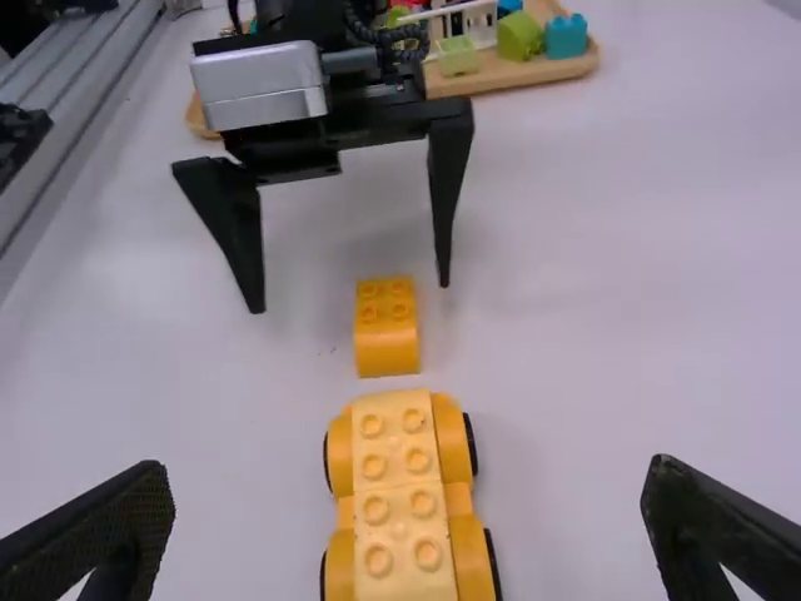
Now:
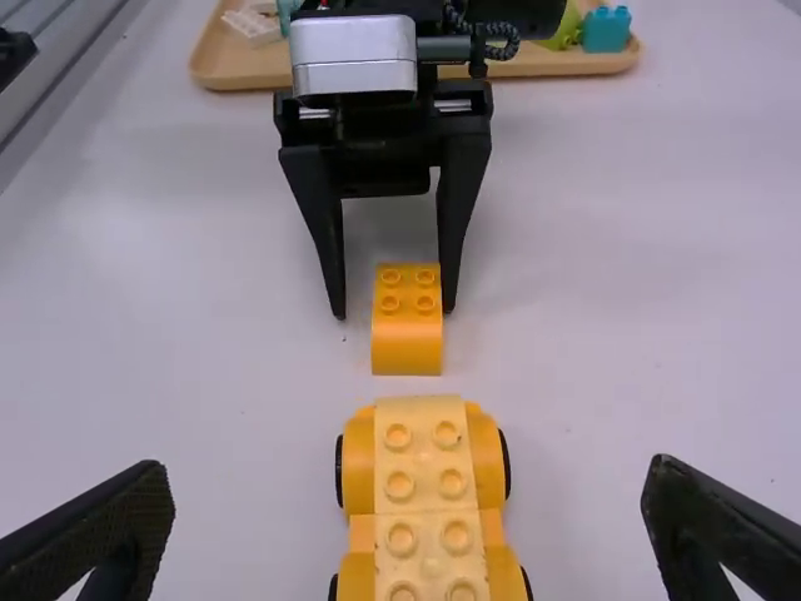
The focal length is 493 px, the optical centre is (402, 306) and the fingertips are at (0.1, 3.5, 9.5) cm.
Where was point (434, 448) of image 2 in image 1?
[402, 432]
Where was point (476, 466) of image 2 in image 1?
[440, 445]
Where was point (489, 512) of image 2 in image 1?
[455, 485]
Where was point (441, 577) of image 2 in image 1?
[408, 537]
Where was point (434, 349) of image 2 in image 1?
[410, 350]
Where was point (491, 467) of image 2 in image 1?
[456, 446]
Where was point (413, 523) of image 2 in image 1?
[385, 496]
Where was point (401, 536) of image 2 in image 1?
[374, 507]
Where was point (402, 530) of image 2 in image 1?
[375, 502]
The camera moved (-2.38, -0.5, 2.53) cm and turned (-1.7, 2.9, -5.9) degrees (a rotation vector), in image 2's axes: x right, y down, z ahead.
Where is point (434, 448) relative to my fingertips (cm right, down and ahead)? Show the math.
Match in image 1: (402, 432)
Lens distortion: small
Corrected for the turn = (402, 432) rotated by (1.7, -2.9, 5.9) degrees = (365, 415)
Parallax in x = 365 − 434 = -69 px
Pixels from centre = 365 − 402 = -37 px
Depth = (focal length × move right − pixels from centre × move ahead) / parallax = (493 × (-2.38) − (-37) × 2.53) / (-69) = (-1173.34 − (-93.61)) / (-69) = -1079.73 / (-69) = 15.6 cm
Right of the camera = (x − centre x) × depth / focal length = (434 − 402) × 15.6 / 493 = 1.0 cm
Down from the camera = (y − centre y) × depth / focal length = (448 − 306) × 15.6 / 493 = 4.5 cm
Offset = (right, down, depth) − fingertips = (1.0, 4.5, 15.6) − (0.1, 3.5, 9.5) = (0.9, 1.0, 6.1) cm
Between the fingers? no
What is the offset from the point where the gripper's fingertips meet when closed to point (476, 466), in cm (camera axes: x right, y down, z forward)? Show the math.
Match in image 1: (440, 445)
Lens distortion: small
Corrected for the turn = (440, 445) rotated by (1.7, -2.9, 5.9) degrees = (401, 431)
Parallax in x = 401 − 476 = -75 px
Pixels from centre = 401 − 402 = -1 px
Depth = (focal length × move right − pixels from centre × move ahead) / parallax = (493 × (-2.38) − (-1) × 2.53) / (-75) = (-1173.34 − (-2.53)) / (-75) = -1170.81 / (-75) = 15.6 cm
Right of the camera = (x − centre x) × depth / focal length = (476 − 402) × 15.6 / 493 = 2.3 cm
Down from the camera = (y − centre y) × depth / focal length = (466 − 306) × 15.6 / 493 = 5.1 cm
Offset = (right, down, depth) − fingertips = (2.3, 5.1, 15.6) − (0.1, 3.5, 9.5) = (2.2, 1.6, 6.1) cm
Between the fingers? no
